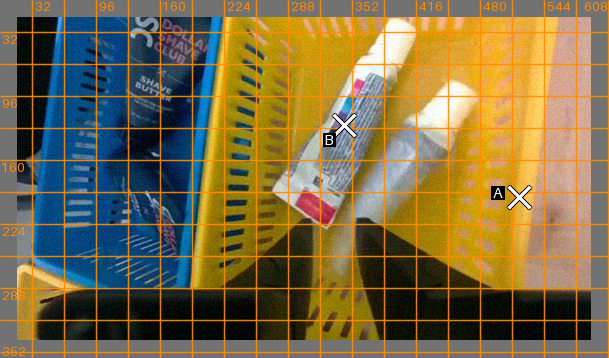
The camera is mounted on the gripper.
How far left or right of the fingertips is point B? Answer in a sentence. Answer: With respect to the gripper tips, the lateral displacement of point B is 7 mm to the right.
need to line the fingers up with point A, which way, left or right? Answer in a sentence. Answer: Aligning the TCP with point A requires a shift to the right.
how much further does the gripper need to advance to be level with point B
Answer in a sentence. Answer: Counting only the direction the gripper points, point B is ahead of the jaw tips by 38 mm.
